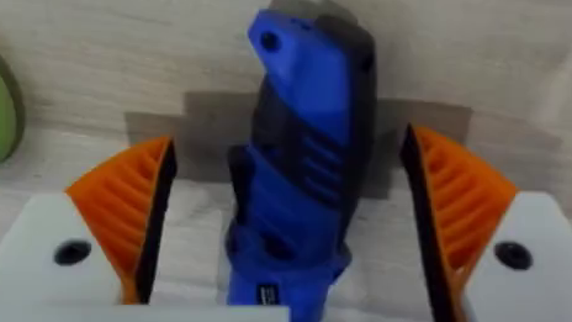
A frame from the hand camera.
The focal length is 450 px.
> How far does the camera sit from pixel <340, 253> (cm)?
Depth: 22.2 cm.
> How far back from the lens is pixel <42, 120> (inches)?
Somewhere near 8.3 in.
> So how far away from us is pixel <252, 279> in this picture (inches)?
It's 8.6 in away.
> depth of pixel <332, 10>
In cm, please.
Pixel <332, 10> sits about 17.5 cm away.
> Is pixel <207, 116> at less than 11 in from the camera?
Yes
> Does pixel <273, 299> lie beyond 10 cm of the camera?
Yes
